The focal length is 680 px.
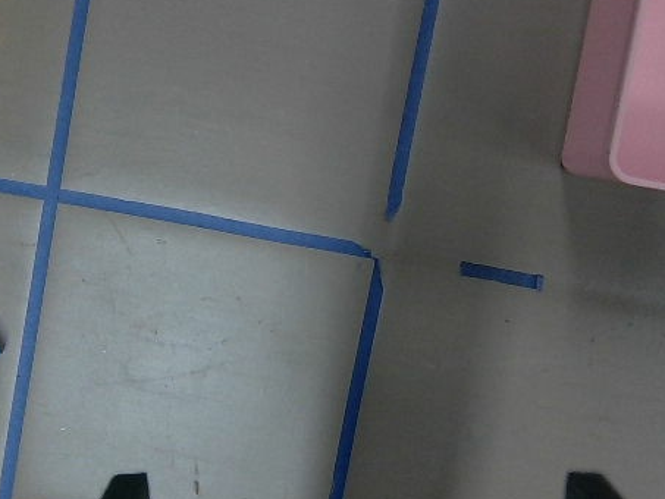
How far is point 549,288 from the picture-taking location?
491 mm

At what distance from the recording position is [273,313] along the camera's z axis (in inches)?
19.23

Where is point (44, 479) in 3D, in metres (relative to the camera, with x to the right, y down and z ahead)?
(-0.211, 0.169, 0.495)

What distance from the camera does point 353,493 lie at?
1.645 feet

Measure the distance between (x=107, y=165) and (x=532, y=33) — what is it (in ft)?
1.020

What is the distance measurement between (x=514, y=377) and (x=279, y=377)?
16.9cm

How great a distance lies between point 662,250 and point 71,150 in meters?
0.425

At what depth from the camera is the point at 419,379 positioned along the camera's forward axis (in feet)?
1.624

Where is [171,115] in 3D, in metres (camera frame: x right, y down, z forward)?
(-0.114, -0.095, 0.474)

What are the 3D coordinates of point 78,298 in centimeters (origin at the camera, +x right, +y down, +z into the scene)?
(-18.3, 3.5, 48.4)

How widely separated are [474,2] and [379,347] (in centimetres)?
25.1

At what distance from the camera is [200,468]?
497 millimetres

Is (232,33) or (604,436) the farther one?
(604,436)

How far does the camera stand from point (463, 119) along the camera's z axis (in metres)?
0.479

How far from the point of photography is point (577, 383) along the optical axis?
1.633 feet

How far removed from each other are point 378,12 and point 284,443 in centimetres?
31.4

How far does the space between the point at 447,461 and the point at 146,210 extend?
283 millimetres

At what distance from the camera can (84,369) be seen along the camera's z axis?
48.9cm

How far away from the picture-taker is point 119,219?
48.0 centimetres
